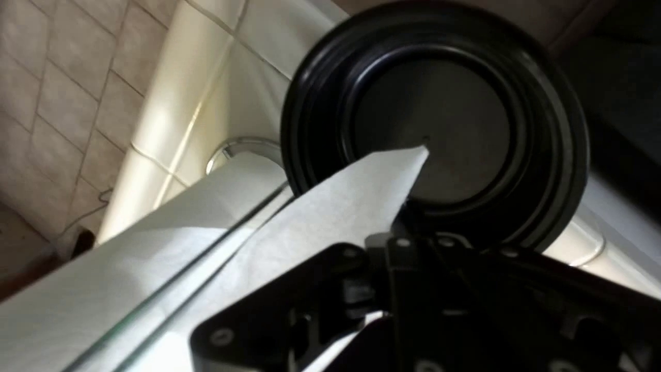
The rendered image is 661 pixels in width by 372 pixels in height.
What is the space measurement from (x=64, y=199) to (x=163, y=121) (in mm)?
2037

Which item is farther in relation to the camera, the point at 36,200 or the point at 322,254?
the point at 36,200

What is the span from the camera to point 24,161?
1965 millimetres

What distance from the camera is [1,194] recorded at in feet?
7.026

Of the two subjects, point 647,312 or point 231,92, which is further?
point 231,92

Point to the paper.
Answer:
[338,204]

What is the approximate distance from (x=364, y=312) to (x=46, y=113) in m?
2.166

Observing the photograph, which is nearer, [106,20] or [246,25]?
[246,25]

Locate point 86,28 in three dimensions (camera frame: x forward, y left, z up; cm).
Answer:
(151.4, 98.5, 63.7)

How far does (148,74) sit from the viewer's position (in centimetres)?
149.4

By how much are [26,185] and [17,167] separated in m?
0.102

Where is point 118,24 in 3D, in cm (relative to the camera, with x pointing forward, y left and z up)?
(145.6, 82.5, 62.9)

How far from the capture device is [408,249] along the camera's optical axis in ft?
0.403

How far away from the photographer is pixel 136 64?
1.499m

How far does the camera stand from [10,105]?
1.837m

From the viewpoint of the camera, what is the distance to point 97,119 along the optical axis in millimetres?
1678

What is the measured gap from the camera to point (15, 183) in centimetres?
206.2

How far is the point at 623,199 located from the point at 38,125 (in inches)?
88.96
